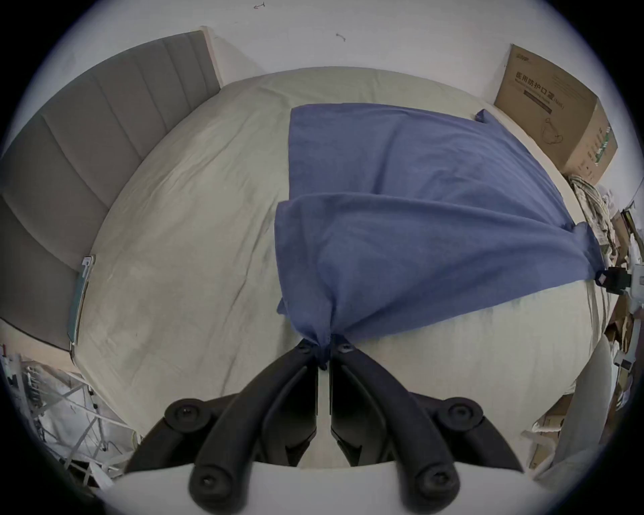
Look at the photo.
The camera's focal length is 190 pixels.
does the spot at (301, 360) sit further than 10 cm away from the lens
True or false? false
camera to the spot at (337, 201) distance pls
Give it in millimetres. Around 159 mm.
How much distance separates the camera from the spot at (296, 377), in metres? Roughly 0.07 m.
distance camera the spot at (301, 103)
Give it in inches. 12 in or so.
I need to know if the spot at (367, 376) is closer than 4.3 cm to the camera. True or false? false
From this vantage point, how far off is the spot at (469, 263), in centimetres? Roughly 14 cm from the viewpoint.
